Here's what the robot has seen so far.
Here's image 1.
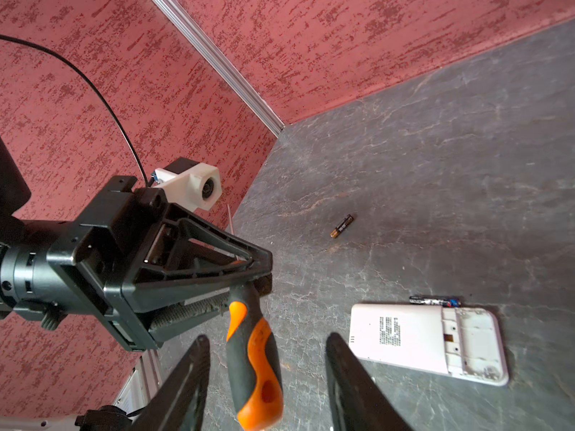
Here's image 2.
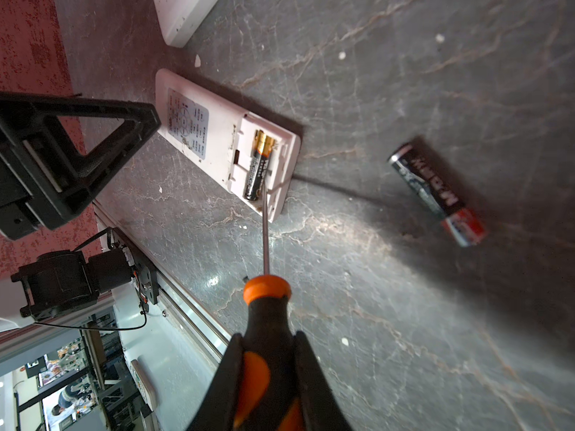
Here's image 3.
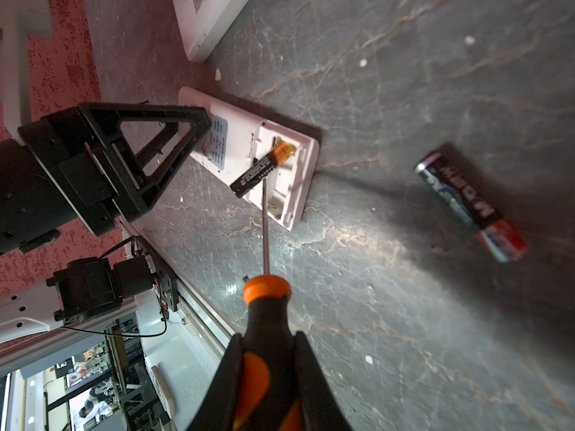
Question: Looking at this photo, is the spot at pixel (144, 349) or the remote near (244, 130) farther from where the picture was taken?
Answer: the spot at pixel (144, 349)

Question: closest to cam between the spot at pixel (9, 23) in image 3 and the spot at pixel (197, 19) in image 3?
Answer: the spot at pixel (9, 23) in image 3

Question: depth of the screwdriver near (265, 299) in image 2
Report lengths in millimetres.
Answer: 92 mm

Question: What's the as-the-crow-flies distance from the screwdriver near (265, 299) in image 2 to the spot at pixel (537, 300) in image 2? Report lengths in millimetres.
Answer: 96 mm

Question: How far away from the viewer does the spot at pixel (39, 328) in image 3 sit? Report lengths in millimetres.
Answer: 297 mm

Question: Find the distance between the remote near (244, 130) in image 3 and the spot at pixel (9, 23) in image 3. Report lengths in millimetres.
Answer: 129 mm

